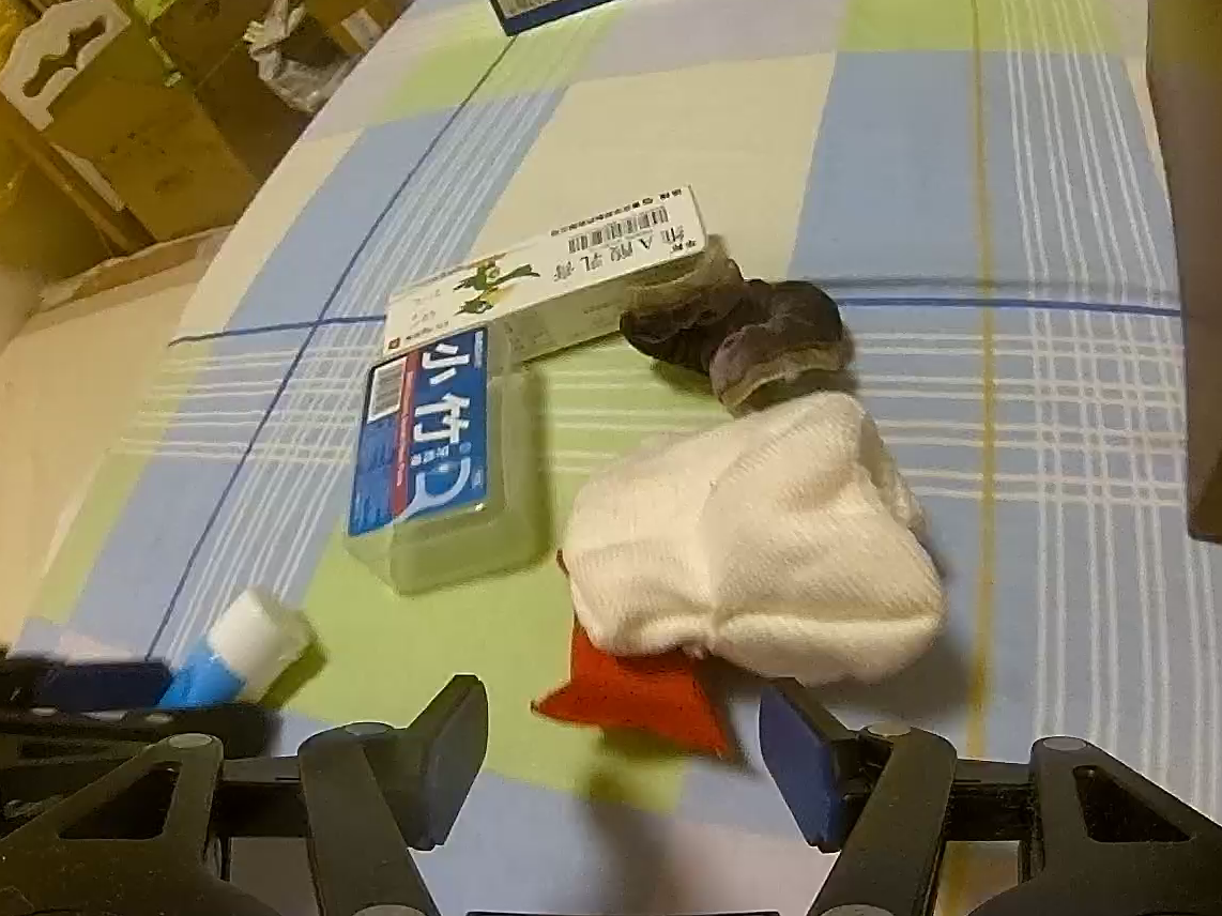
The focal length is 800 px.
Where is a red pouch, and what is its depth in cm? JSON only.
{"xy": [641, 705], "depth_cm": 18.0}
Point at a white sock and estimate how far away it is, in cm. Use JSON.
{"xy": [764, 555], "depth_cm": 16.0}
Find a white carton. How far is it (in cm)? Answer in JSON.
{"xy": [550, 276], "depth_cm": 27.1}
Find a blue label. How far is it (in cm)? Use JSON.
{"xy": [443, 469], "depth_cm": 23.4}
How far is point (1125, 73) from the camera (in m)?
0.28
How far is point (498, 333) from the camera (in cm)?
26.6
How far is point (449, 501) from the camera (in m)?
0.23
